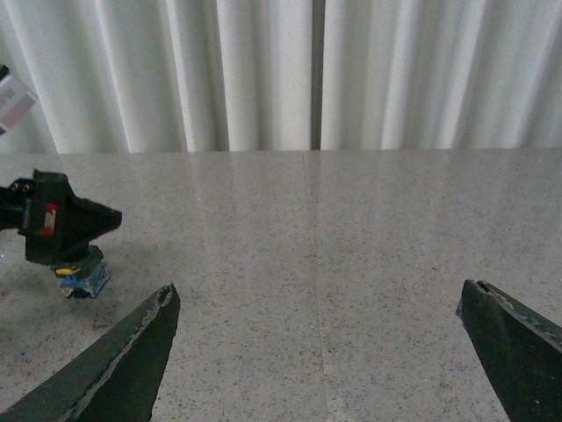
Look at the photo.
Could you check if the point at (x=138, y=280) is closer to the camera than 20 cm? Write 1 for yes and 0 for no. 0
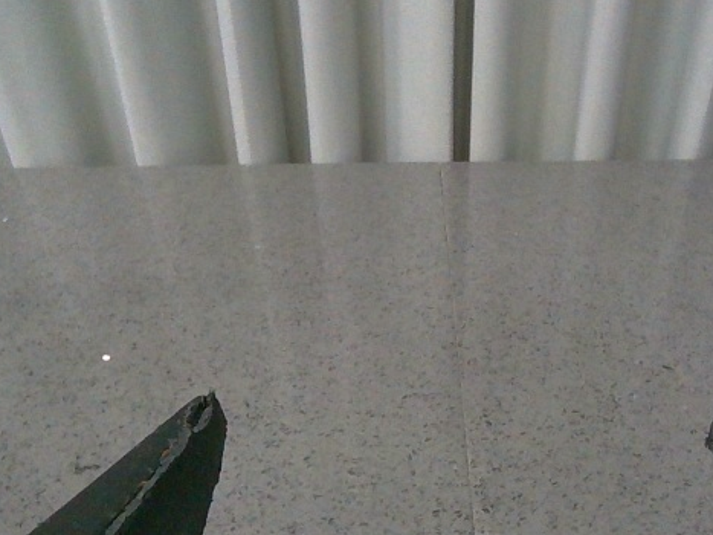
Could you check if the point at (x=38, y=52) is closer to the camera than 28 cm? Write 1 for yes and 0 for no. 0
